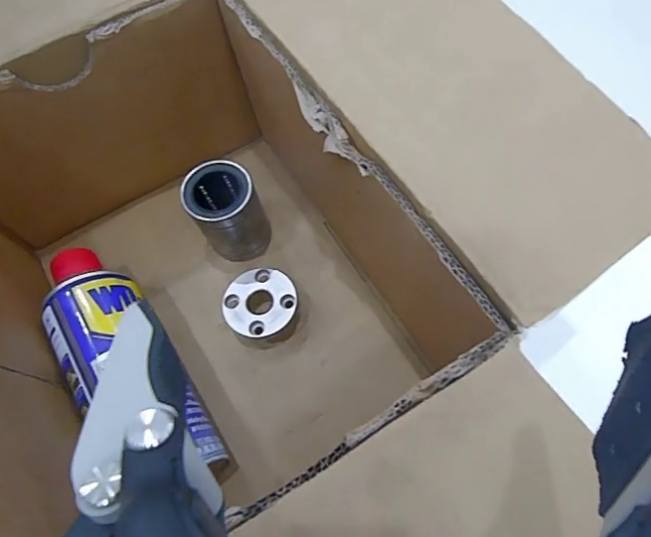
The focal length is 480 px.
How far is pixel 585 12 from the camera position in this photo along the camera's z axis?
1.40 metres

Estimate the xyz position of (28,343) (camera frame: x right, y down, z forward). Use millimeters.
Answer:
(-192, 49, 331)

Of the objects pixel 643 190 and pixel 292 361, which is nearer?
pixel 643 190

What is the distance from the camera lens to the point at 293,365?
36.9 cm

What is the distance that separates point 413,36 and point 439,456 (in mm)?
233

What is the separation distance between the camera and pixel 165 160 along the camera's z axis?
429 mm

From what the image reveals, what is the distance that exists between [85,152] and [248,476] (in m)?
0.27

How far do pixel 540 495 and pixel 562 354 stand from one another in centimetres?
20.4

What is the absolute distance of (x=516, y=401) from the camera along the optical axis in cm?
19.2

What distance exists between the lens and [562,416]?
186 mm

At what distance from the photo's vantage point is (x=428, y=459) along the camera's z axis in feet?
0.62

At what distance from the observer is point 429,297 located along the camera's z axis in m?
0.28

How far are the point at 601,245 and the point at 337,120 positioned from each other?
0.16 meters

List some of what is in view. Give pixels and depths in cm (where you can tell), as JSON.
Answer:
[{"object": "dark metal sleeve", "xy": [226, 201]}, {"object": "round flange", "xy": [260, 305], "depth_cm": 38.7}, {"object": "cardboard box", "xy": [405, 103], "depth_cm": 26.0}]

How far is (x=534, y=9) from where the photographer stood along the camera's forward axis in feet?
4.67

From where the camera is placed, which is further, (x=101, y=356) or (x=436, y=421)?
(x=101, y=356)

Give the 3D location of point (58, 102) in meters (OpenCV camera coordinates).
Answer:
(-0.181, -0.111, 0.347)
